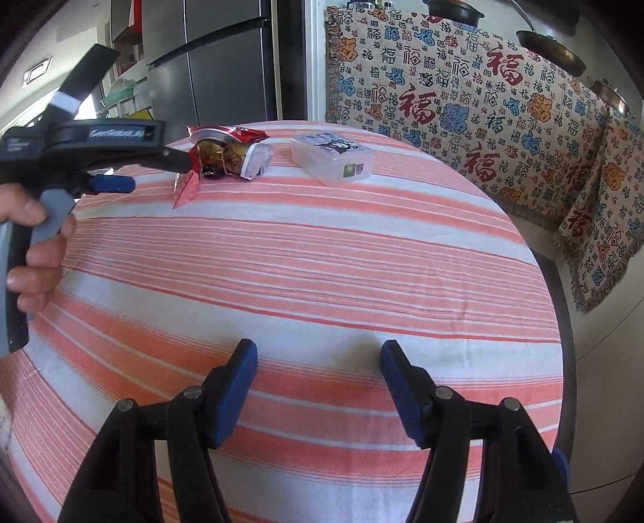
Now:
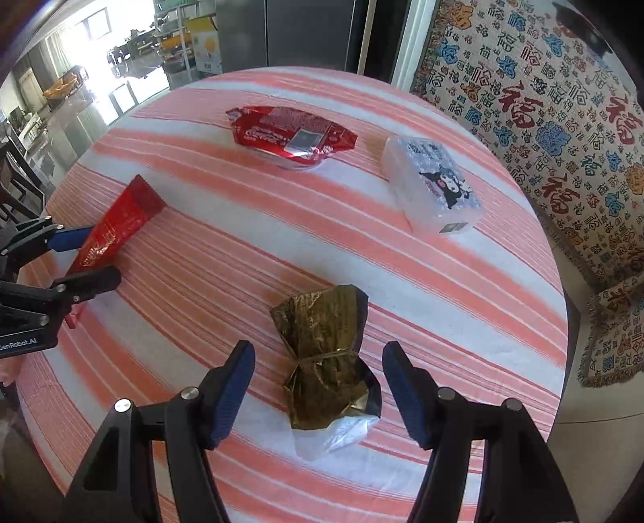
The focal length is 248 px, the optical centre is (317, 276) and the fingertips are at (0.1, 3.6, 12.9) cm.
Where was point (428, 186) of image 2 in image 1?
[322, 149]
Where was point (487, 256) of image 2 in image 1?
[397, 186]
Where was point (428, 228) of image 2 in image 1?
[336, 179]
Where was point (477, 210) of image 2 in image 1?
[367, 152]
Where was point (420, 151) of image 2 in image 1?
[315, 137]
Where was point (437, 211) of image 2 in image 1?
[331, 157]
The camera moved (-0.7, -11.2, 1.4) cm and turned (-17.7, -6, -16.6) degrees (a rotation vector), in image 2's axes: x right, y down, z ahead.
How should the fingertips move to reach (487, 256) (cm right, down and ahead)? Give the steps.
Same point in image 1: (397, 186)
Lens distortion: large, but it mostly cancels out here
Corrected for the turn = (397, 186) rotated by (17.7, 6, 16.6) degrees = (484, 118)
Parallax in y = 118 - 256 = -138 px
Pixels from centre = 118 - 276 = -158 px
Depth = (focal length · move down - pixels from centre · move ahead) / parallax = (248 · (-11.2) - (-158) · 1.4) / (-138) = (-2777.6 - (-221.2)) / (-138) = -2556.4 / (-138) = 18.5 cm
Right of the camera ≈ 15.3 cm
Down from the camera ≈ -1.8 cm
From the fingertips = (right, down, depth) - fingertips = (15.3, -1.8, 18.5) - (0.1, 3.6, 12.9) = (15.2, -5.4, 5.6) cm
Is that point where the fingertips would close? no
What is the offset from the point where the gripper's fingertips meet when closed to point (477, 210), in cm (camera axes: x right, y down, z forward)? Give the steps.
Same point in image 1: (367, 152)
Lens distortion: large, but it mostly cancels out here
Corrected for the turn = (367, 152) rotated by (17.7, 6, 16.6) degrees = (467, 59)
Parallax in y = 59 - 210 = -151 px
Pixels from centre = 59 - 276 = -217 px
Depth = (focal length · move down - pixels from centre · move ahead) / parallax = (248 · (-11.2) - (-217) · 1.4) / (-151) = (-2777.6 - (-303.8)) / (-151) = -2473.8 / (-151) = 16.4 cm
Right of the camera ≈ 12.9 cm
Down from the camera ≈ -5.3 cm
From the fingertips = (right, down, depth) - fingertips = (12.9, -5.3, 16.4) - (0.1, 3.6, 12.9) = (12.8, -8.9, 3.5) cm
Is that point where the fingertips would close? no
